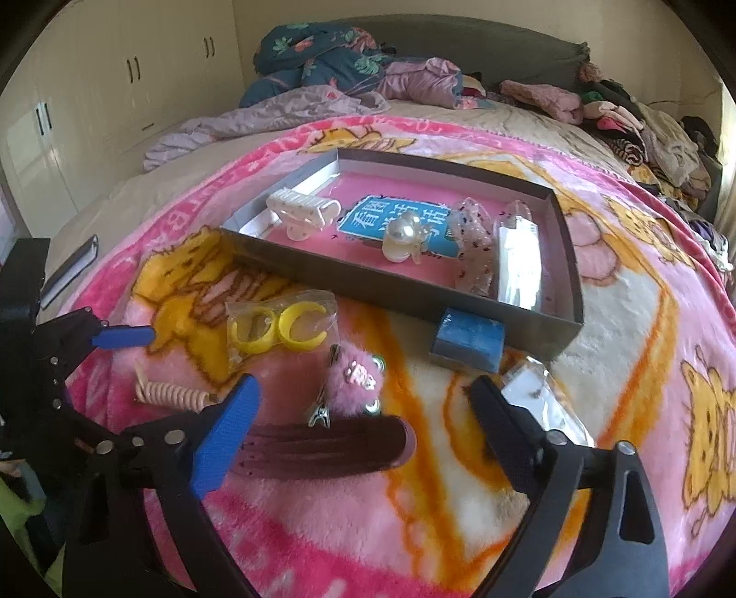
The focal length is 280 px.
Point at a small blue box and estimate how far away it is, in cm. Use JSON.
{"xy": [467, 338], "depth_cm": 15.5}
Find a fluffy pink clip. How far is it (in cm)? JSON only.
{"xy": [354, 377], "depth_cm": 13.7}
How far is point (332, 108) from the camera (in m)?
0.709
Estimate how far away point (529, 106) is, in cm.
107.1
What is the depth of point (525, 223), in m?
0.192
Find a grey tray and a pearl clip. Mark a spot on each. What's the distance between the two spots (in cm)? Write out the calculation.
Grey tray: pixel (405, 295), depth ≈ 18.2 cm
Pearl clip: pixel (403, 237), depth ≈ 21.3 cm
Gap across the image ≈ 4.5 cm
Depth gap = 21.3 - 18.2 = 3.1 cm
Straight-line distance = √(gap across the image² + depth gap²) = √(4.5² + 3.1²) = 5.5 cm
